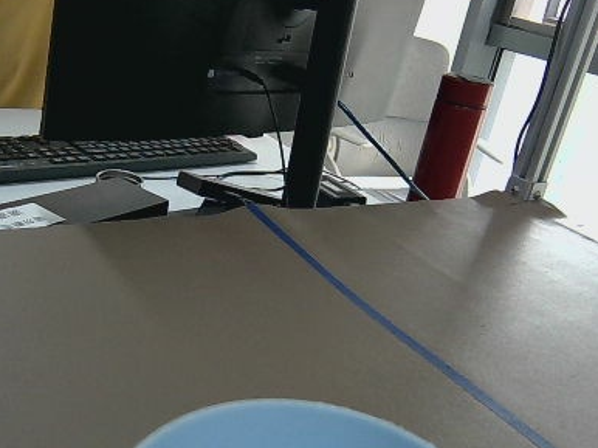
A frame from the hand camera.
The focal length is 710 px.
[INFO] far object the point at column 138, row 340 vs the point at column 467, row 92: point at column 467, row 92
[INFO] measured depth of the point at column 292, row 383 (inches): 17.3
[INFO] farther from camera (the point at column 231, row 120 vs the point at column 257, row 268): point at column 231, row 120
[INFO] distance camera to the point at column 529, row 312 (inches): 24.0
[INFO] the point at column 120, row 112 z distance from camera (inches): 27.3
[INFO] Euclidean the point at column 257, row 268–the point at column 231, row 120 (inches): 10.6
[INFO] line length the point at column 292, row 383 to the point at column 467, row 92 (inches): 21.6
